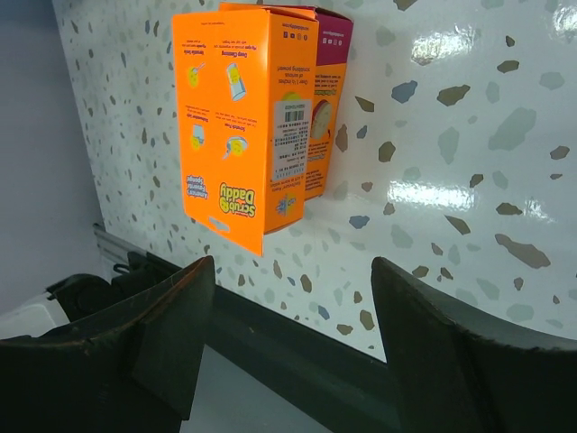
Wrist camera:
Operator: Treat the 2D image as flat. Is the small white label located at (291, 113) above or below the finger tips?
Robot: above
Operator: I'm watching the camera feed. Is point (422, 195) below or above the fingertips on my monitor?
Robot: above
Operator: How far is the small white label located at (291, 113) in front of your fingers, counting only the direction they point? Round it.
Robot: 11cm
